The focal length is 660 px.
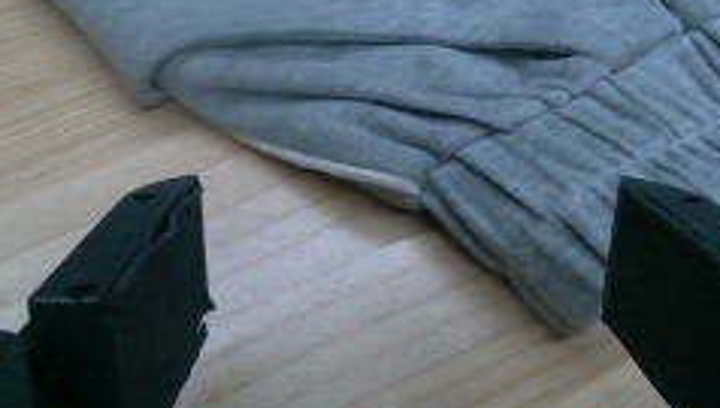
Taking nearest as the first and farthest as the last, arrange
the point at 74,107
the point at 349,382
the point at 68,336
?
the point at 68,336
the point at 349,382
the point at 74,107

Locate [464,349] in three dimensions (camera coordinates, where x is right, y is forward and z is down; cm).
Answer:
(2.0, 12.7, 2.8)

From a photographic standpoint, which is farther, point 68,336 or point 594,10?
point 594,10

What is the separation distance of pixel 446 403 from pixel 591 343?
0.107 feet

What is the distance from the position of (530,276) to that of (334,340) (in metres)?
0.04

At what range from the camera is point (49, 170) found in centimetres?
13.5

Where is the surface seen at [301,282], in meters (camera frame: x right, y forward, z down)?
(-0.012, 0.130, 0.015)

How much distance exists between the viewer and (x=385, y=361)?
124 millimetres

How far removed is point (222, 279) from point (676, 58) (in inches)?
4.53

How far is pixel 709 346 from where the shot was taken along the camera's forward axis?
7.6cm

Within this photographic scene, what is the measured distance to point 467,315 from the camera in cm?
13.1

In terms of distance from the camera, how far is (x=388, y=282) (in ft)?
0.43

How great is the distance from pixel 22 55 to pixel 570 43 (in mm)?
127

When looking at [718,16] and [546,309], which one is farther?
[718,16]

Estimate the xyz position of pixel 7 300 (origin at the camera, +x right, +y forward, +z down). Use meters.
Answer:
(-0.065, 0.120, 0.018)

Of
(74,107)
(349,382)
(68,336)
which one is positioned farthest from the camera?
(74,107)

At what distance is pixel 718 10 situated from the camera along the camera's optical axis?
0.530 ft

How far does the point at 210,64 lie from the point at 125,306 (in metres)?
0.08

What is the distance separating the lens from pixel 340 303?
12.9 centimetres

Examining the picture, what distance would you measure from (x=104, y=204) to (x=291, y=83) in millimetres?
46

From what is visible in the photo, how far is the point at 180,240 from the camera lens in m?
0.08

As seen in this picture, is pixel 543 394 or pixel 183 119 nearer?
pixel 543 394

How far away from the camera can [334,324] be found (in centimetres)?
12.6
